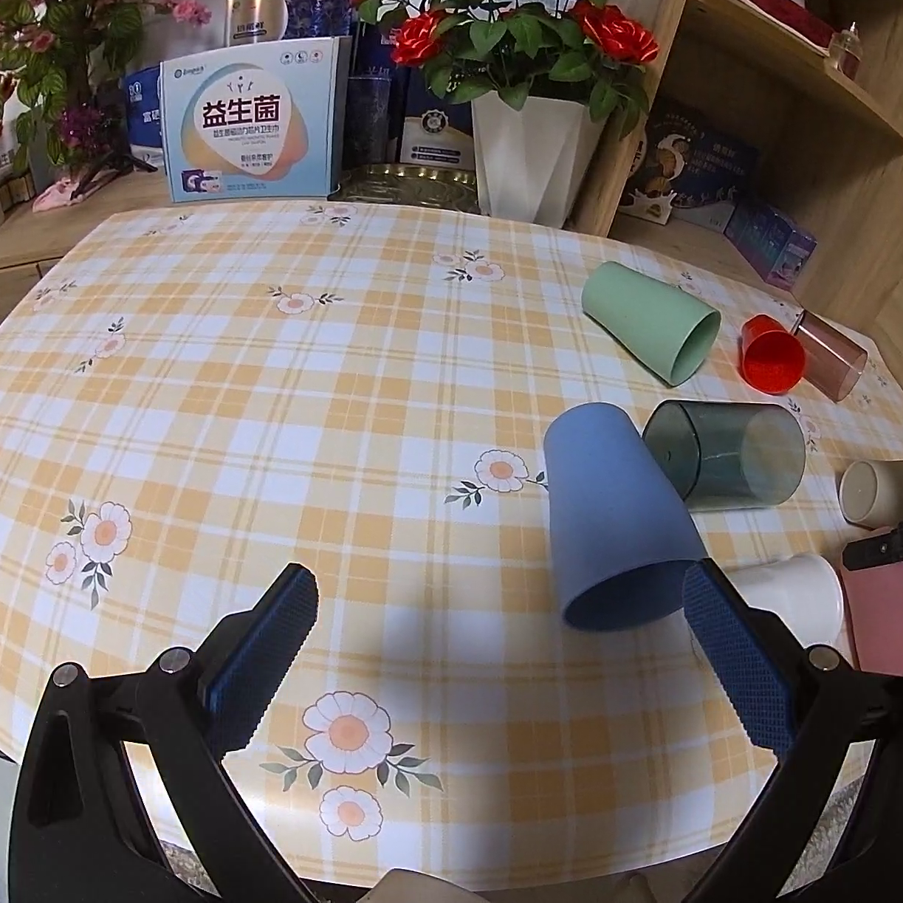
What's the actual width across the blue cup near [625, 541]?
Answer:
64 mm
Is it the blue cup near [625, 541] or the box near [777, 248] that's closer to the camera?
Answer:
the blue cup
